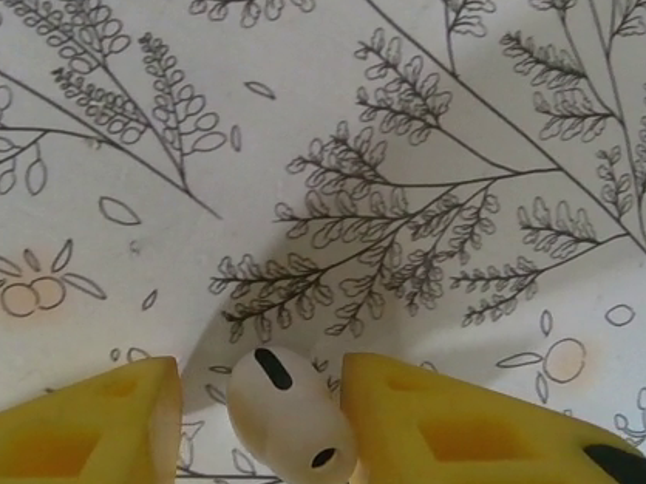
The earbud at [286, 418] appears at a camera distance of 85 mm.
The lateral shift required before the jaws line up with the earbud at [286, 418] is 3 mm to the right.
